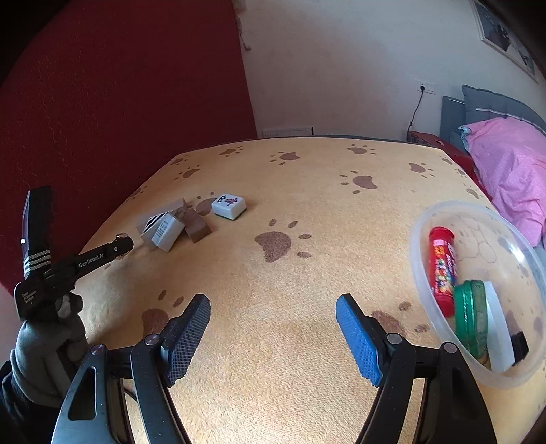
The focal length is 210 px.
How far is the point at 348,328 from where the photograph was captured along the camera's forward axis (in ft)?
0.304

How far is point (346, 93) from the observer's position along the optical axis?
1193 mm

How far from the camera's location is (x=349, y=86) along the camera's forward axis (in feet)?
3.774

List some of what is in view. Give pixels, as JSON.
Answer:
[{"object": "clear bowl", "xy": [418, 246]}]

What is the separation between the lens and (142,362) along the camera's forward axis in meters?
0.056

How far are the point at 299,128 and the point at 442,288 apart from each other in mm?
1624

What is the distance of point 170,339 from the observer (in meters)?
0.071

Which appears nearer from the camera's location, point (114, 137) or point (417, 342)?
point (417, 342)

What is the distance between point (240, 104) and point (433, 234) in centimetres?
136.7

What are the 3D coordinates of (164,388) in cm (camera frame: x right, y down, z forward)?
(-3.5, 4.7, 4.8)

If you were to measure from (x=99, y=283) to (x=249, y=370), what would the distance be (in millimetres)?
250

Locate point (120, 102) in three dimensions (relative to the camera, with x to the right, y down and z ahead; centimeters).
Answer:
(-39.4, -35.5, 34.1)

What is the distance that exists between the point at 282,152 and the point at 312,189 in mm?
167

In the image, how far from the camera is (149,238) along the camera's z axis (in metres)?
0.243

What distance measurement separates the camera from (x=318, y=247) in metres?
0.215

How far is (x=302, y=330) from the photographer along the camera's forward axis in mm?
154

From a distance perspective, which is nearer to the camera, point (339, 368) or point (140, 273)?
point (339, 368)

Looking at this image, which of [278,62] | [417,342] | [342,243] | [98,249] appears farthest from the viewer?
[278,62]
